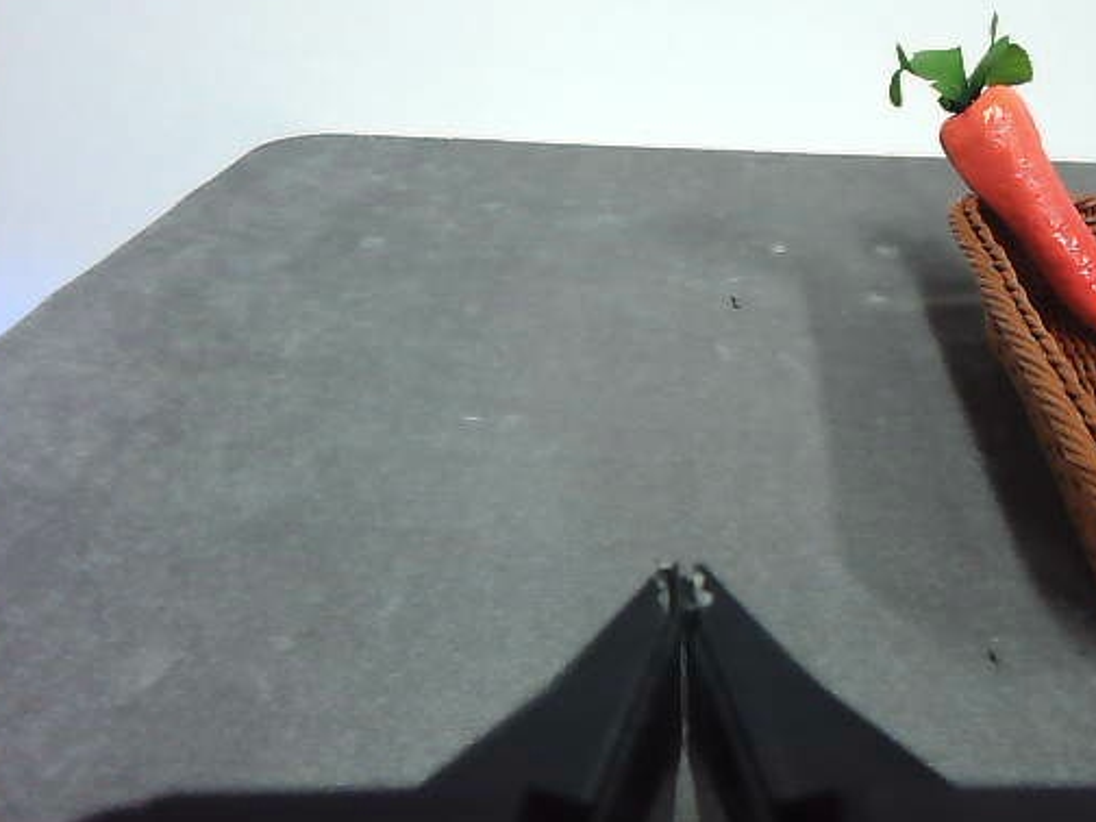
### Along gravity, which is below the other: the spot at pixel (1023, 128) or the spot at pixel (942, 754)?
the spot at pixel (942, 754)

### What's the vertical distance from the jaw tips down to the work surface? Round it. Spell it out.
five inches

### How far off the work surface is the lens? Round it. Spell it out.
nine inches

